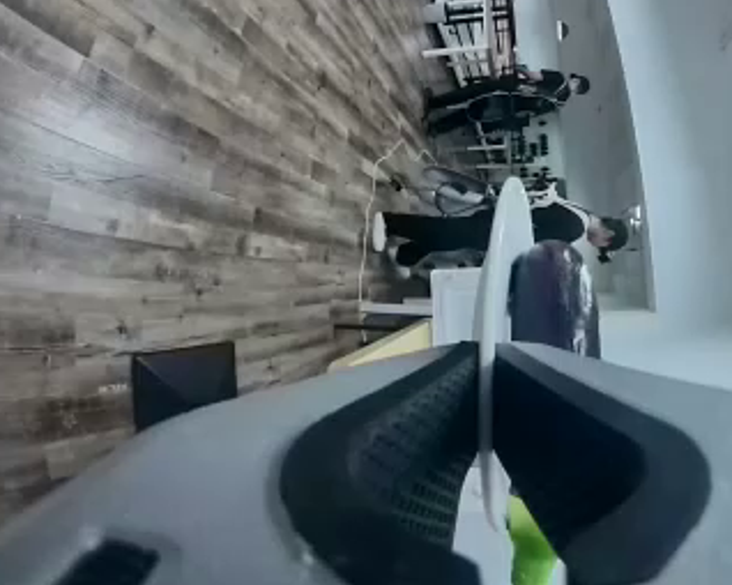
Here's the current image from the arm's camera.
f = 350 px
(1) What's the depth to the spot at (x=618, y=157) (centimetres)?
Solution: Roughly 345.5 cm.
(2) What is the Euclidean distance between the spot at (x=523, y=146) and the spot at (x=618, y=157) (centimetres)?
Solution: It's about 140.3 cm.
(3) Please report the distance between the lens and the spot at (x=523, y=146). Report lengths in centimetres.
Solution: Roughly 432.6 cm from the viewpoint.
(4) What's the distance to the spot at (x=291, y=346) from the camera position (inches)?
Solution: Depth: 67.9 in.
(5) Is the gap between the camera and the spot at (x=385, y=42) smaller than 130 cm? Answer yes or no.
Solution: no
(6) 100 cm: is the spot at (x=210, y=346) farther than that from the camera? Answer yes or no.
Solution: yes
